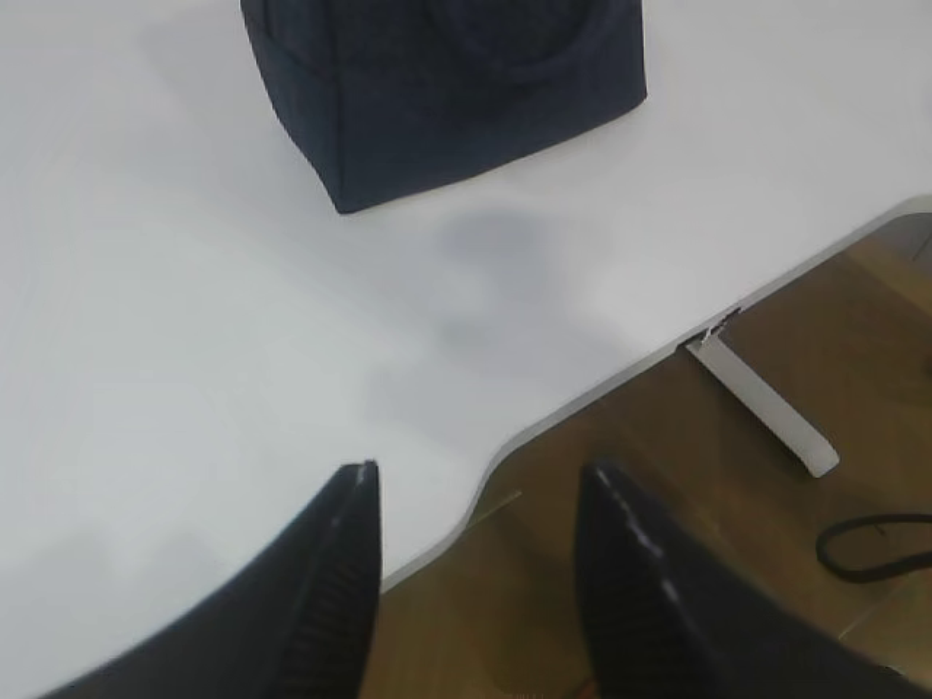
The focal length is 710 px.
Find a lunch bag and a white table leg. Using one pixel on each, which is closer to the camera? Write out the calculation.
Lunch bag: pixel (439, 88), depth ≈ 36.0 cm
White table leg: pixel (765, 409), depth ≈ 76.1 cm
Comparison: 36.0 < 76.1
Closer to the camera: lunch bag
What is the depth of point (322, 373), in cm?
34.9
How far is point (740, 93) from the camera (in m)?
0.481
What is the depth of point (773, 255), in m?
0.394
